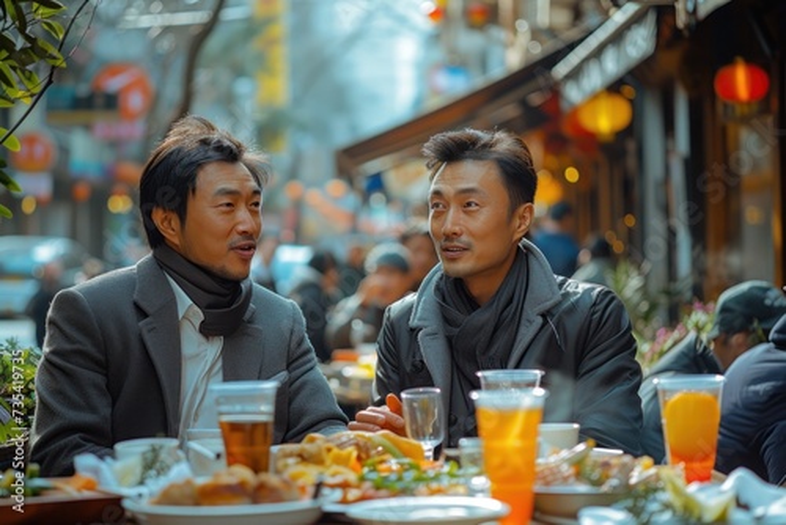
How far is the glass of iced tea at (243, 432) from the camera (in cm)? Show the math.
Edge pixels: (256, 380), (256, 473)
True size ≈ 19.8 cm
Size in the image = 473 - 380 = 93 px
Focal length ≈ 1440 px
Depth = focal length × true size / size in the image = 1440 × 19.8 / 93 = 306.6 cm
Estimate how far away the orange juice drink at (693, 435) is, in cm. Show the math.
Edge pixels: (687, 375), (690, 483)
True size ≈ 24.5 cm
Size in the image = √((690 - 687)² + (483 - 375)²) = 108 px
Depth = focal length × true size / size in the image = 1440 × 24.5 / 108 = 326.7 cm
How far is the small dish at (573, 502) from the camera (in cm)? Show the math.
Edge pixels: (534, 495), (625, 495)
True size ≈ 18.9 cm
Size in the image = 625 - 534 = 91 px
Depth = focal length × true size / size in the image = 1440 × 18.9 / 91 = 299.1 cm
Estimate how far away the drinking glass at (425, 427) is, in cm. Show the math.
Edge pixels: (420, 387), (428, 459)
True size ≈ 18.5 cm
Size in the image = √((428 - 420)² + (459 - 387)²) = 72 px
Depth = focal length × true size / size in the image = 1440 × 18.5 / 72 = 370.0 cm
